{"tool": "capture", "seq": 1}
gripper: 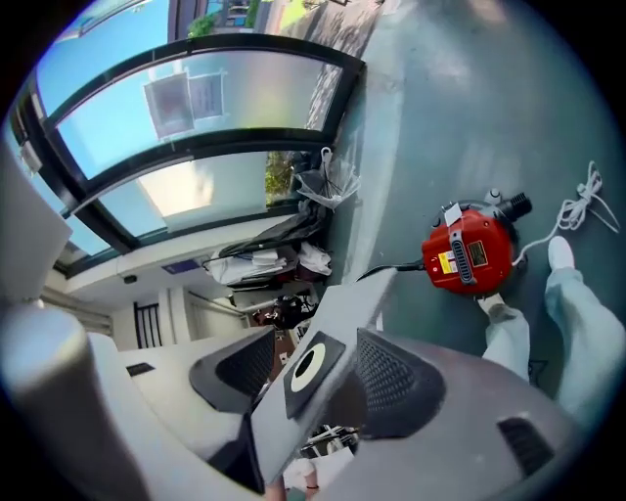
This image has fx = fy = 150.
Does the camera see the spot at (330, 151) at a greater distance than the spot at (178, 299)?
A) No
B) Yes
A)
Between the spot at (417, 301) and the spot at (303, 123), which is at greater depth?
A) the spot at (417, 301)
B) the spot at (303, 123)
B)
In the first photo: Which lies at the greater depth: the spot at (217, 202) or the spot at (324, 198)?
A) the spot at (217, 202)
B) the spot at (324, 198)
A)
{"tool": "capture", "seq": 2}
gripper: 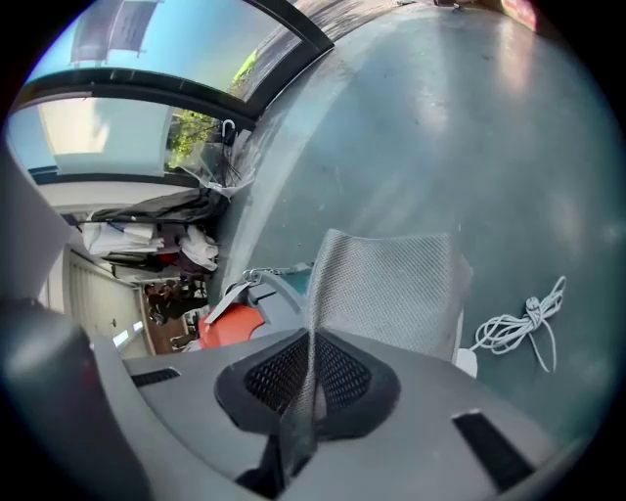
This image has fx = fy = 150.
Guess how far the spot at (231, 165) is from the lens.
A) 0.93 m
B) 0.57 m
A)
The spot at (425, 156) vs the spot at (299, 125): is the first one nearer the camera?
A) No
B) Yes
B)
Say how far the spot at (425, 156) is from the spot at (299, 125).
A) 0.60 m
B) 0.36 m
A)
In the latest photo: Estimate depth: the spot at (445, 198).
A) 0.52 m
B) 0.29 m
B)
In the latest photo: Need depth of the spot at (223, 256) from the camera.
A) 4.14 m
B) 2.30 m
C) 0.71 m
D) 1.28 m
D)
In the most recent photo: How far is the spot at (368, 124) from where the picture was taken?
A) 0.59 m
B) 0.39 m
B)
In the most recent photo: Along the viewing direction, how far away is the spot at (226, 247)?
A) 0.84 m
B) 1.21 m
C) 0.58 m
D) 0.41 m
B)
